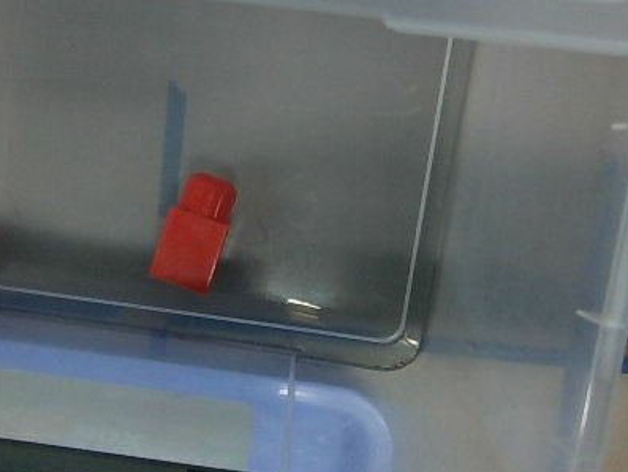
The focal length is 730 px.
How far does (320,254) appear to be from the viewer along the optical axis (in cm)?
40.3

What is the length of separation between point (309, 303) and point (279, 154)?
84 mm

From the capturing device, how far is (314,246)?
0.403 meters

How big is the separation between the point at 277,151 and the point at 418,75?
0.279 ft

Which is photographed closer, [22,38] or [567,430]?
[567,430]

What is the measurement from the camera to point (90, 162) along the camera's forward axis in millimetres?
392

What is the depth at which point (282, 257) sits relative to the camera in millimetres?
403

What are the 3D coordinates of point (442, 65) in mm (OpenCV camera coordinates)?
(68, -90, 393)

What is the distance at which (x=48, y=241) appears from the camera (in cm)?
39.6

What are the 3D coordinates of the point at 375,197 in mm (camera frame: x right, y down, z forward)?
(33, -21, 401)

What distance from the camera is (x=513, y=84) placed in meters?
0.395

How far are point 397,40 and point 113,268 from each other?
0.649 ft

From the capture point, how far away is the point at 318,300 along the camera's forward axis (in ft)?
1.333

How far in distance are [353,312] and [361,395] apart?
4.7 cm

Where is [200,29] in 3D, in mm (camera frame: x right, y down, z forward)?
(-60, -109, 386)

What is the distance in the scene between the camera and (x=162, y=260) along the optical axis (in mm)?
363

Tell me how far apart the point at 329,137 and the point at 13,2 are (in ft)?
0.597

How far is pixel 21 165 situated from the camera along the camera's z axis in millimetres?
390

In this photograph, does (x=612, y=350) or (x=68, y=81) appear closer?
(x=612, y=350)

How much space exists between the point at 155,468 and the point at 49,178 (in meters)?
0.205

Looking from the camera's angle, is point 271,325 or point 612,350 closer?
point 612,350
